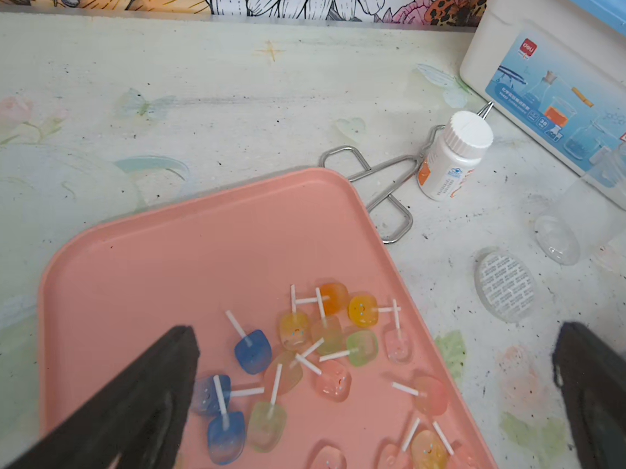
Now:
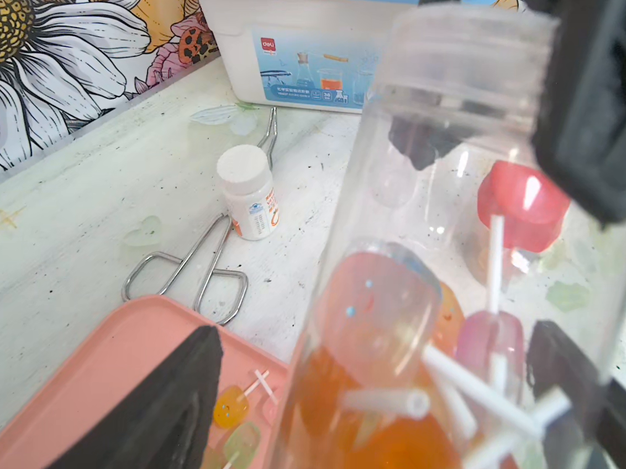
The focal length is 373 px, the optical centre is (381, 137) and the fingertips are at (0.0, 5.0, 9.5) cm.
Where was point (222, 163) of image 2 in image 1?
[455, 118]
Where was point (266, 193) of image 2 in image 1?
[471, 167]
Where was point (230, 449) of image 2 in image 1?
[351, 342]
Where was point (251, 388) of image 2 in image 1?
[384, 309]
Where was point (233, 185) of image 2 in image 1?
[458, 141]
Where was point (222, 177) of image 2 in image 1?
[453, 129]
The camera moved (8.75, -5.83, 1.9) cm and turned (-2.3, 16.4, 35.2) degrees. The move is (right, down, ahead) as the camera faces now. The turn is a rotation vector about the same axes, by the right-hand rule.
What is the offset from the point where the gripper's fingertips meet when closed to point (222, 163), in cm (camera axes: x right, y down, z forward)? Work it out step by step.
In image 1: (455, 118)
Lens distortion: small
Without the rotation = (455, 118) rotated by (2.3, -16.4, -35.2) degrees = (325, 97)
Shift in x = 325 − 222 = 103 px
Pixels from centre = 325 − 381 = -56 px
Depth = (focal length × move right − pixels from centre × move ahead) / shift = (373 × 8.75 − (-56) × 1.9) / 103 = (3263.75 − (-106.4)) / 103 = 3370.15 / 103 = 32.7 cm
Right of the camera = (x − centre x) × depth / focal length = (222 − 381) × 32.7 / 373 = -13.9 cm
Down from the camera = (y − centre y) × depth / focal length = (163 − 137) × 32.7 / 373 = 2.3 cm
From the fingertips = (right, down, depth) − fingertips = (-13.9, 2.3, 32.7) − (0.0, 5.0, 9.5) = (-13.9, -2.7, 23.2) cm
Between the fingers? no
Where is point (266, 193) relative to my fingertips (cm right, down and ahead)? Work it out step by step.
In image 1: (471, 167)
Lens distortion: small
Without the rotation = (471, 167) rotated by (2.3, -16.4, -35.2) degrees = (365, 128)
Shift in x = 365 − 266 = 99 px
Pixels from centre = 365 − 381 = -16 px
Depth = (focal length × move right − pixels from centre × move ahead) / shift = (373 × 8.75 − (-16) × 1.9) / 99 = (3263.75 − (-30.4)) / 99 = 3294.15 / 99 = 33.3 cm
Right of the camera ≈ -10.2 cm
Down from the camera ≈ 4.6 cm
From the fingertips = (right, down, depth) − fingertips = (-10.2, 4.6, 33.3) − (0.0, 5.0, 9.5) = (-10.2, -0.4, 23.8) cm
Between the fingers? no
